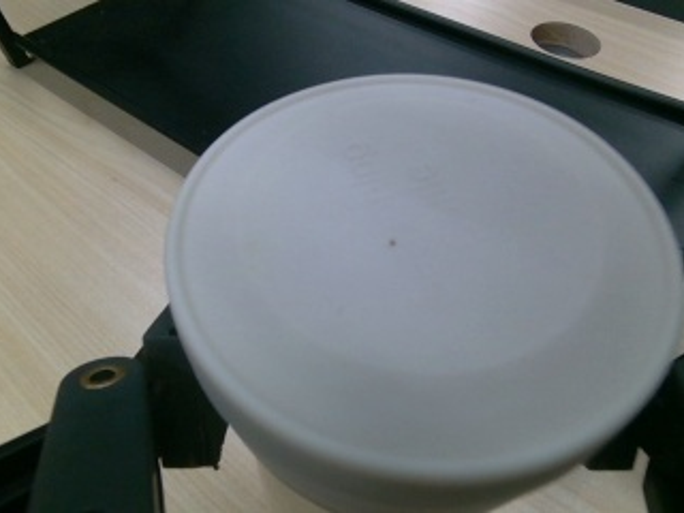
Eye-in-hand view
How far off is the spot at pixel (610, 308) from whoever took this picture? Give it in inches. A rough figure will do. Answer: 3 inches
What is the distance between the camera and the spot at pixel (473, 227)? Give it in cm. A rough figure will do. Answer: 8 centimetres
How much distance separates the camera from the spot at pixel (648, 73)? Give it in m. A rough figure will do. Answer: 0.34 metres
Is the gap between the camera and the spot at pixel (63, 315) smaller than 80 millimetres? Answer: nope
